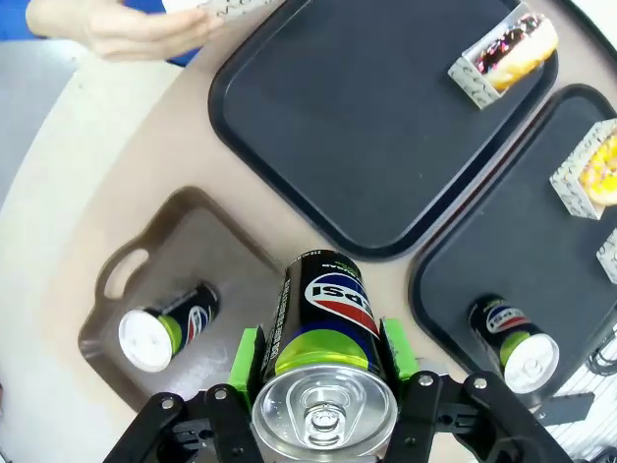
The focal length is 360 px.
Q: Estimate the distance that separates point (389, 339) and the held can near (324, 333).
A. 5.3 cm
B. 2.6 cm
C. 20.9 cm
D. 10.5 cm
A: B.
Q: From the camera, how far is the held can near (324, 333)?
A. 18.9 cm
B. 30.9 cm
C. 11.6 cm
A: C.
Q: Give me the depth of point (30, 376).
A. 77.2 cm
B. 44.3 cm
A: B.
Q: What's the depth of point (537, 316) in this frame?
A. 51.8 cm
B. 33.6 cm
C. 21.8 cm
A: B.
